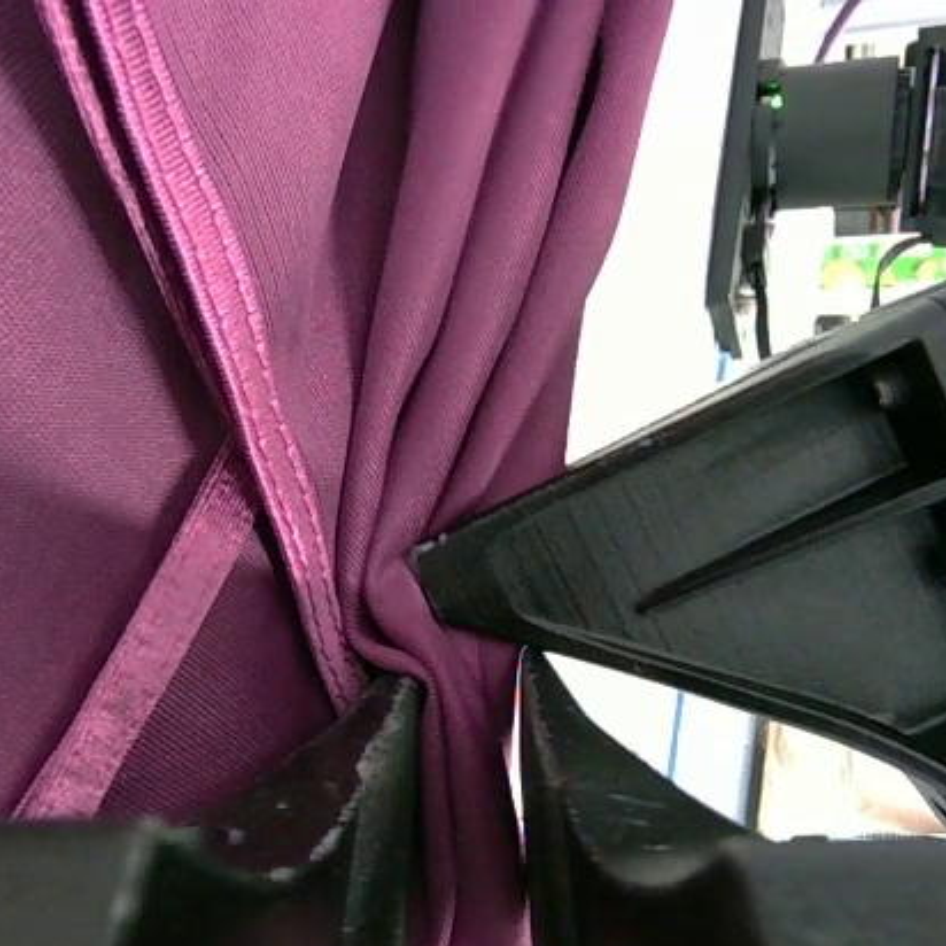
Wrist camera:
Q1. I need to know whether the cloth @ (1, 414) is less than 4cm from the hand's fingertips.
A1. no

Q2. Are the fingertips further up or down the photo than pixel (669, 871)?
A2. up

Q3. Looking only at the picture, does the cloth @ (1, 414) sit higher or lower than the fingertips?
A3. higher

